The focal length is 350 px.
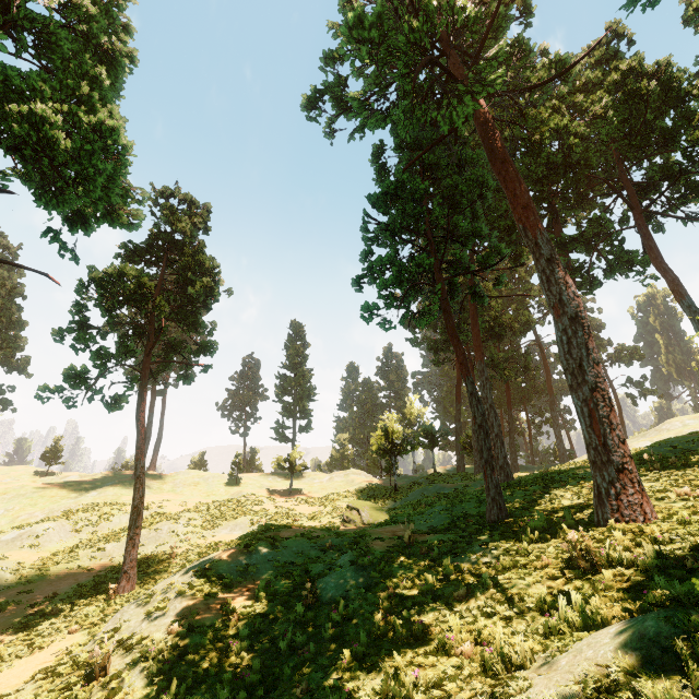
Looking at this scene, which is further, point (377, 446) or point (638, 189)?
point (377, 446)

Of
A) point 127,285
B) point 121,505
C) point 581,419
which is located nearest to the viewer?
point 581,419

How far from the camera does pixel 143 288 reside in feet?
60.0

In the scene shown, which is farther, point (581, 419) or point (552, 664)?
point (581, 419)

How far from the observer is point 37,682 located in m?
9.37

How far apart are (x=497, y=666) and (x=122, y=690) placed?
848 cm

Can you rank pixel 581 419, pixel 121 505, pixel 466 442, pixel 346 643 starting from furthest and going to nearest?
pixel 466 442 > pixel 121 505 > pixel 581 419 > pixel 346 643

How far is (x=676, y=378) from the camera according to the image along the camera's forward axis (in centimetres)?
7331

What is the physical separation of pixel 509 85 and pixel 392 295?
23457mm

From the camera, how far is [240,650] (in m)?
8.72

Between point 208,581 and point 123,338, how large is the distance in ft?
54.2

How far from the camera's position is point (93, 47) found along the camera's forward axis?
504 inches

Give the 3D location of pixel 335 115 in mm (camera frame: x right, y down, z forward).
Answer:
(-878, -15072, 22484)

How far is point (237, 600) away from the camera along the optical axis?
11.4 meters

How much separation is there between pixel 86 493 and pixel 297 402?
27.7 metres

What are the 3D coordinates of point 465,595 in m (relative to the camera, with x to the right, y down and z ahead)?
(2.81, 5.96, 8.45)

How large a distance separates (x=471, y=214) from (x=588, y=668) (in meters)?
21.0

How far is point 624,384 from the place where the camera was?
53.7 meters

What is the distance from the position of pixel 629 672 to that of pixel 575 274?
1005 inches

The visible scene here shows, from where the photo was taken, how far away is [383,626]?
790cm

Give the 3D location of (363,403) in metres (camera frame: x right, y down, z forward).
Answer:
(2.84, 11.25, 72.75)

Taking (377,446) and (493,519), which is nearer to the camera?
(493,519)

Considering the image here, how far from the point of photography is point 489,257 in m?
18.1
